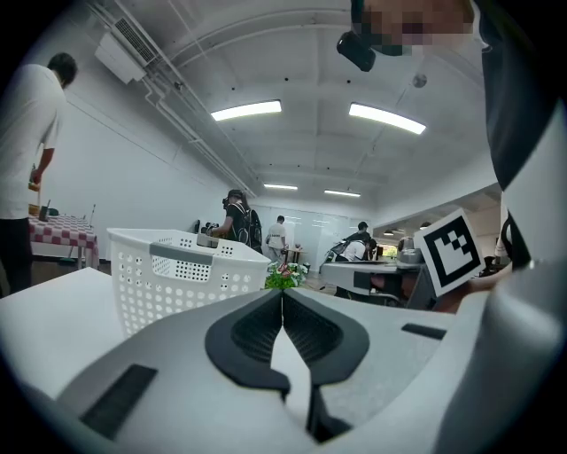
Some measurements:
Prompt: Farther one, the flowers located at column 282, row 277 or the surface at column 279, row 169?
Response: surface at column 279, row 169

